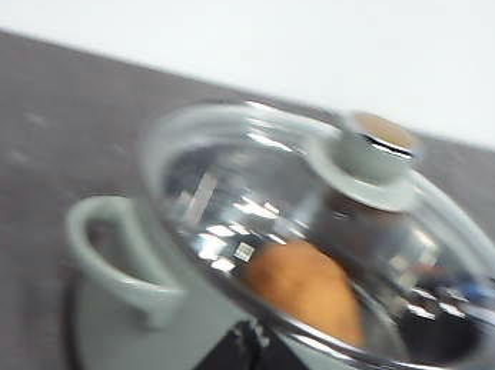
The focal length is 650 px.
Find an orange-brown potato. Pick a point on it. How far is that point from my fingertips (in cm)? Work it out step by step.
Where the fingertips would meet: pixel (250, 341), depth: about 13.3 cm
Orange-brown potato: pixel (299, 280), depth: about 36.4 cm
Ahead = object depth - fingertip depth = 36.4 - 13.3 = 23.1 cm
Right of the fingertips: about 2.7 cm
Down from the fingertips: about 1.2 cm
Distance = sqrt(ahead^2 + right^2 + down^2) = sqrt(23.1^2 + 2.7^2 + 1.2^2) = 23.3 cm
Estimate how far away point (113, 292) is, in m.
0.283
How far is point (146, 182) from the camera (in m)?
0.318
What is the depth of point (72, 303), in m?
0.437
